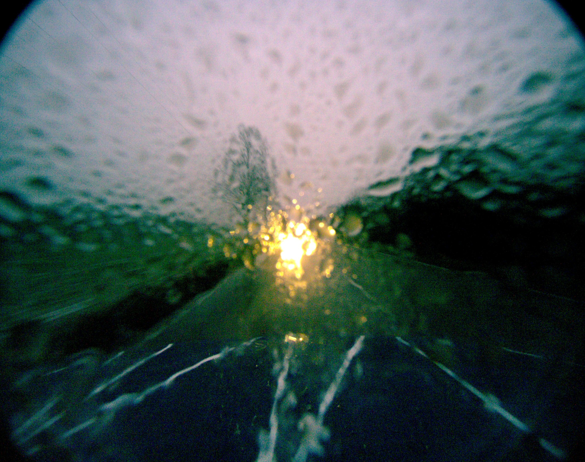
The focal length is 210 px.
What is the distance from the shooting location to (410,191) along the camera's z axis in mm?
23962

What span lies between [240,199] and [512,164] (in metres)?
22.6

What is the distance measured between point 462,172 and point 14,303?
3199 cm

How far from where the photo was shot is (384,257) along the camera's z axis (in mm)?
11822

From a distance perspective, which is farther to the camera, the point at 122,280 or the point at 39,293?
the point at 122,280

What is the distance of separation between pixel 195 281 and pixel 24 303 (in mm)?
9714

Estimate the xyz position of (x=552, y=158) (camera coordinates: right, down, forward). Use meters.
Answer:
(13.22, -3.81, 10.48)

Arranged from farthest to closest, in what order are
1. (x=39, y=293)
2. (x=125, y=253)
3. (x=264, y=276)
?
(x=125, y=253) > (x=39, y=293) > (x=264, y=276)

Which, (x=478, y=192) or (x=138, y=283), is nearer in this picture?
(x=138, y=283)

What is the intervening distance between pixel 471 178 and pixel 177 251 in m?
39.7

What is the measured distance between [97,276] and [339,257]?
56.9 feet

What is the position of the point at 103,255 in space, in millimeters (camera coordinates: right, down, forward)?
(-27081, 3196, 29208)

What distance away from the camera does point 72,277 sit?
14775 mm

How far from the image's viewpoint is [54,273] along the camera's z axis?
53.7ft

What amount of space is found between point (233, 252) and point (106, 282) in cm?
1418

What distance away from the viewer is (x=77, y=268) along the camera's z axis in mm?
18594

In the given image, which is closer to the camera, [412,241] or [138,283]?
[138,283]

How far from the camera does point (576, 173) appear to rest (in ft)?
32.8

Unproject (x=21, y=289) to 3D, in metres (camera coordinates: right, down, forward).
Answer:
(-15.35, 3.20, 11.58)

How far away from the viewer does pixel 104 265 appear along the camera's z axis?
2023 cm

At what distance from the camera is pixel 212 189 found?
24.2m

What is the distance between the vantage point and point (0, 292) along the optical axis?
1128 cm

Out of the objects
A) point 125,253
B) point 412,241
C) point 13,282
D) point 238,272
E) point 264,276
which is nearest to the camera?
point 264,276
